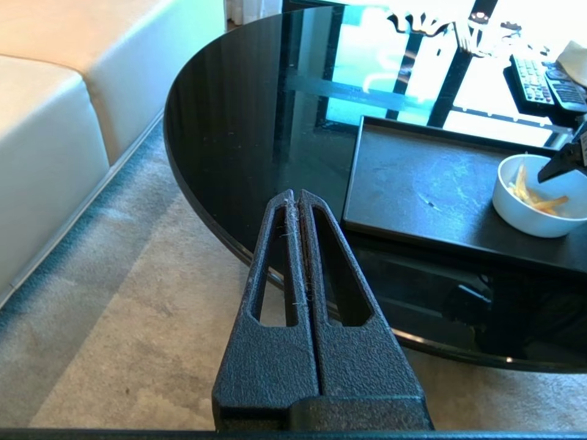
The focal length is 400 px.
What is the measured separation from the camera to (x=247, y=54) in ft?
2.653

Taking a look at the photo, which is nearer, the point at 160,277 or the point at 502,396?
the point at 502,396

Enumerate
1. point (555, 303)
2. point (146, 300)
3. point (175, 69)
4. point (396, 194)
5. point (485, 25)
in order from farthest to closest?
point (175, 69) > point (485, 25) > point (146, 300) > point (396, 194) > point (555, 303)

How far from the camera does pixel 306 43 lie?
0.868 meters

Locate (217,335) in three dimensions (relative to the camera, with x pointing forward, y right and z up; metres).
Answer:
(0.862, -0.168, -0.255)

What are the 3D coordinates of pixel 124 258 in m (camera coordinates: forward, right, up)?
(0.982, -0.430, -0.099)

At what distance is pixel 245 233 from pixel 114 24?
76.3cm

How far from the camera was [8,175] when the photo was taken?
65.7 centimetres

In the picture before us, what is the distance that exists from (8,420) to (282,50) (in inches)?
35.63

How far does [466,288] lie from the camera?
46.3 centimetres

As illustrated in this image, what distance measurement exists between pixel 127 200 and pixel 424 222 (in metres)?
0.878

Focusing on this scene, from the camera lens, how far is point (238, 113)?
663mm

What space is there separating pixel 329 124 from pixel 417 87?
0.234 metres

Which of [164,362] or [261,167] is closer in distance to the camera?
[261,167]

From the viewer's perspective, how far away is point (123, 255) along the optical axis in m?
0.988

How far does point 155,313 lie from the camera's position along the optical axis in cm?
88.4

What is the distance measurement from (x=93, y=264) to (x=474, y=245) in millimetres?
864

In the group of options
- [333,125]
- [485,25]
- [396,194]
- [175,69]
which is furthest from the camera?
[175,69]

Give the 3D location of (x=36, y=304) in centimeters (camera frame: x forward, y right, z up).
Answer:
(87.6, -59.5, -19.5)

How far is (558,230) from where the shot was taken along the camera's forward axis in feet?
1.664

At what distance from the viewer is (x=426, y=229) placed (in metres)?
0.515

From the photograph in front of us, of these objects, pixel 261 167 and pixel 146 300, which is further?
pixel 146 300

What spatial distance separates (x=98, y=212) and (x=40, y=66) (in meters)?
0.419
